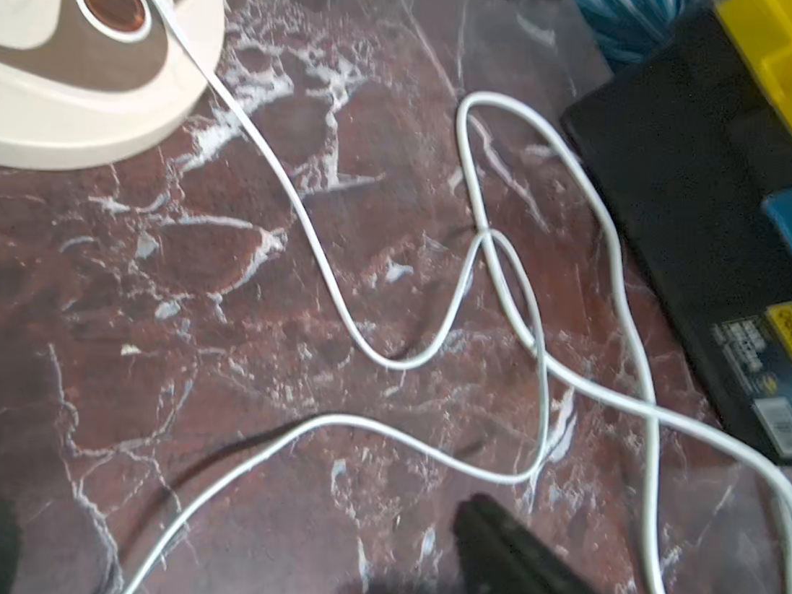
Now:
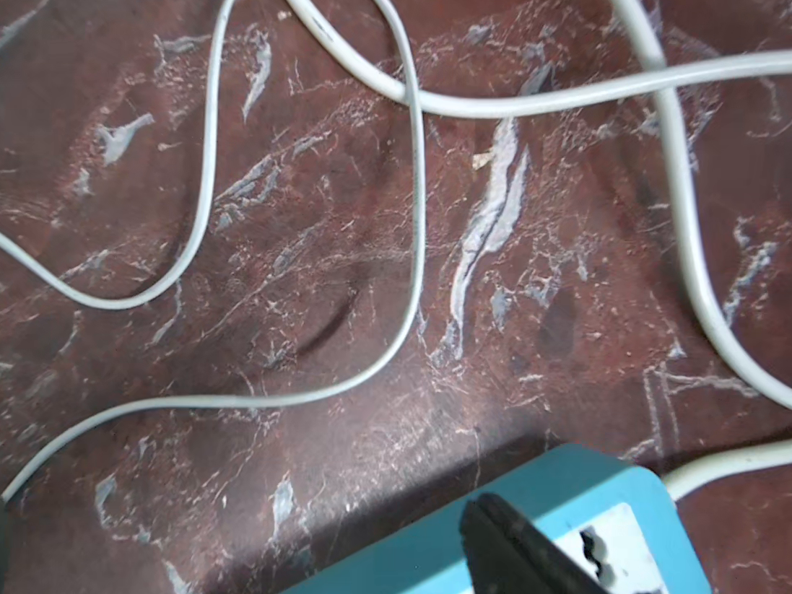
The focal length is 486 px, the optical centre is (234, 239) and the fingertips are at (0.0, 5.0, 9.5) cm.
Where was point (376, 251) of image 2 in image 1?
[501, 420]
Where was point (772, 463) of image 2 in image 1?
out of view
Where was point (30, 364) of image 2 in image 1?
[321, 361]
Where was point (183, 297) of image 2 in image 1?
[405, 379]
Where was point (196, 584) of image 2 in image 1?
[371, 565]
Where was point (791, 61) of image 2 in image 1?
[711, 434]
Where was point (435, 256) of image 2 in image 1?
[527, 443]
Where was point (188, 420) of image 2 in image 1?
[391, 454]
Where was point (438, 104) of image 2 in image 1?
[548, 359]
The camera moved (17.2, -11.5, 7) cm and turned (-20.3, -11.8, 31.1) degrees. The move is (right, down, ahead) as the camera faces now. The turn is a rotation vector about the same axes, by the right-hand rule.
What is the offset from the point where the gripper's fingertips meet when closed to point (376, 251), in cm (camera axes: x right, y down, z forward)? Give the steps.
Match in image 1: (501, 420)
Lens distortion: small
Corrected for the turn = (501, 420) rotated by (20.3, 11.8, -31.1) degrees = (660, 48)
Disparity in x = 660 - 376 = 284 px
Pixels from centre = 660 - 234 = 426 px
Depth = (focal length · move right - pixels from centre · move ahead) / disparity = (486 · 17.2 - 426 · 7) / 284 = (8359.2 - 2982) / 284 = 5377.2 / 284 = 18.9 cm
Right of the camera = (x - centre x) · depth / focal length = (376 - 234) · 18.9 / 486 = 5.5 cm
Down from the camera = (y - centre y) · depth / focal length = (251 - 239) · 18.9 / 486 = 0.5 cm
Offset = (right, down, depth) - fingertips = (5.5, 0.5, 18.9) - (0.0, 5.0, 9.5) = (5.5, -4.5, 9.4) cm
Between the fingers? no
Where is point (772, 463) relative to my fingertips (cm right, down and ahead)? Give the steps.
Match in image 1: out of view, so can't triangulate
Depth ≈ 18.9 cm
Right of the camera ≈ 21.0 cm
Down from the camera ≈ 8.2 cm
Offset = (right, down, depth) - fingertips = (21.0, 8.2, 18.9) - (0.0, 5.0, 9.5) = (21.0, 3.2, 9.4) cm
Between the fingers? no
